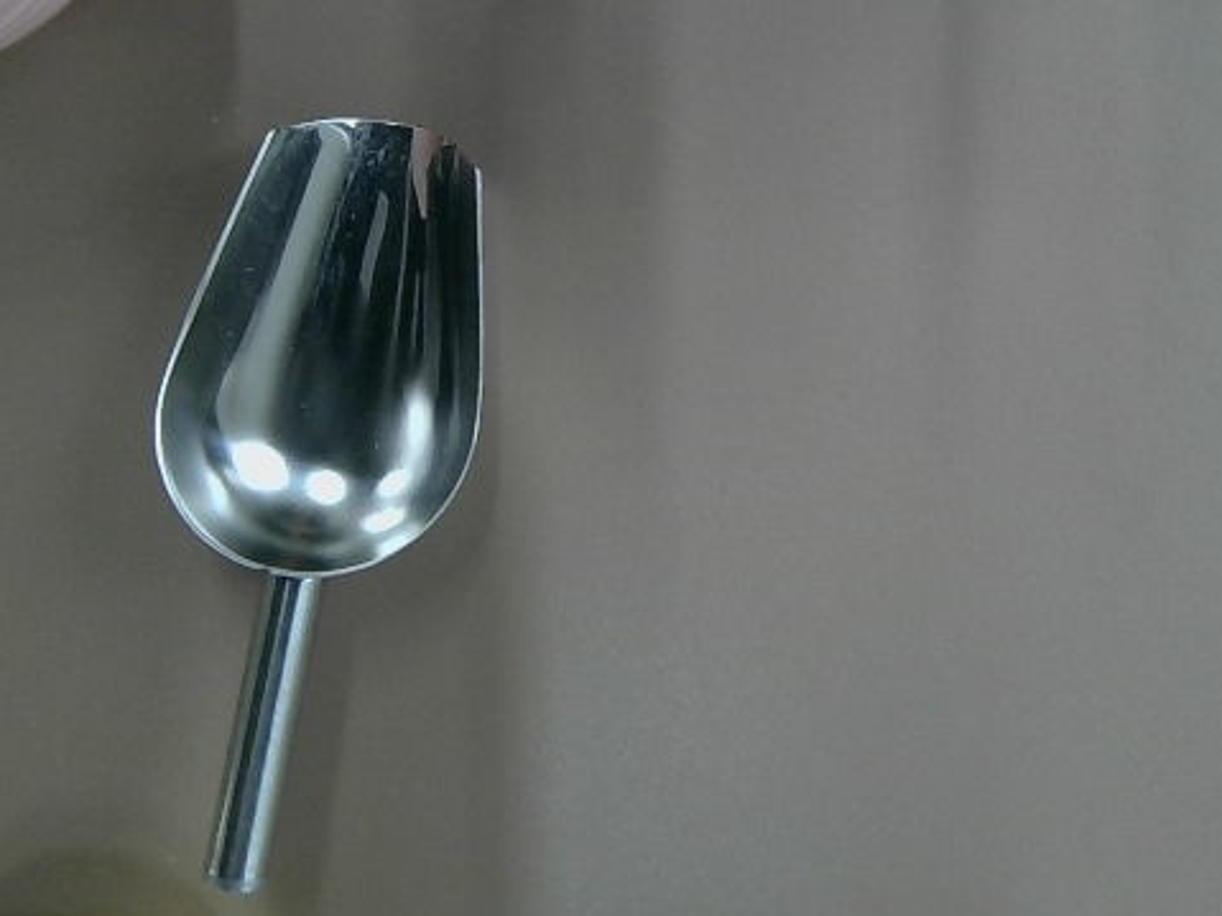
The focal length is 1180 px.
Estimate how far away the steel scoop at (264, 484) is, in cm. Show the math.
Actual size ≈ 8.2 cm
Edges: (157, 441), (409, 544)
Apparent size = √((409 - 157)² + (544 - 441)²) = 272 px
Depth = focal length · actual size / apparent size = 1180 · 8.2 / 272 = 35.6 cm
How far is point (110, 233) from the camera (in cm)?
39.7
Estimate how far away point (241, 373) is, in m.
0.362
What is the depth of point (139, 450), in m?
0.400
